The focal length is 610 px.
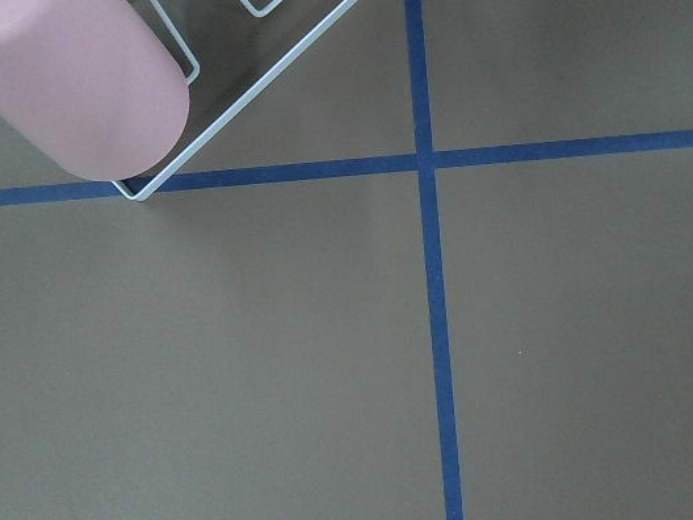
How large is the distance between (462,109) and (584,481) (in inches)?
8.82

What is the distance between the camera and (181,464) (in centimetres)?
35.9

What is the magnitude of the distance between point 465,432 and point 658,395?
111 millimetres

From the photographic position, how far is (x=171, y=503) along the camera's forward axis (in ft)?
1.179

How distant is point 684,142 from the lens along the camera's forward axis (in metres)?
0.351

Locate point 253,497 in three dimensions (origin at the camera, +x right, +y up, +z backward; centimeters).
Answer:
(-5.4, -13.8, -35.8)

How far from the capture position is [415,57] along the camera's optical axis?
35.3 cm

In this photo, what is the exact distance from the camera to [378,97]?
0.354 meters

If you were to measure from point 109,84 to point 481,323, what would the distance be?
0.232 metres

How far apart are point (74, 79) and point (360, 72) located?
0.172 m

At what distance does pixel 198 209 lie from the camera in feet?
1.171

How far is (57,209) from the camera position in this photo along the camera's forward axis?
35.8 cm

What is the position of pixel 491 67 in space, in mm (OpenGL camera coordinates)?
(84, 111, -353)

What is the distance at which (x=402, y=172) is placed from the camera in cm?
35.4

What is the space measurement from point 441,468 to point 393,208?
0.152 m

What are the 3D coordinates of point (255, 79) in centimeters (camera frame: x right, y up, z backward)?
(-5.4, 10.6, -35.5)

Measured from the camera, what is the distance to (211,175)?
14.03 inches

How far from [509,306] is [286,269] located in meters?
0.130
